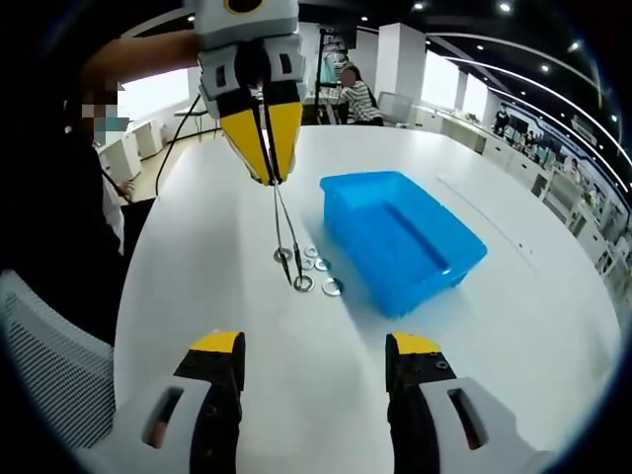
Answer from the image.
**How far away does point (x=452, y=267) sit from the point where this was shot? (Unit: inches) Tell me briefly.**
Point (x=452, y=267) has a depth from the camera of 5.6 in.

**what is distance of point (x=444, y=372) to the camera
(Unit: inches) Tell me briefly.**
Point (x=444, y=372) appears at a camera distance of 2.4 in.

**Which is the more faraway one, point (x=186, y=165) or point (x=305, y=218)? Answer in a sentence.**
In terms of distance to the camera, between point (x=186, y=165) and point (x=305, y=218) the larger belongs to point (x=186, y=165).

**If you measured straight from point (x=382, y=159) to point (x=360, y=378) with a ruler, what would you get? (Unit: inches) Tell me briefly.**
The estimated distance from point (x=360, y=378) to point (x=382, y=159) is 17.4 in.

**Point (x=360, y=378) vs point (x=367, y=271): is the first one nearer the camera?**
Yep.

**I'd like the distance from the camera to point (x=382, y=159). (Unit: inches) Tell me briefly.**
The depth of point (x=382, y=159) is 17.3 in.

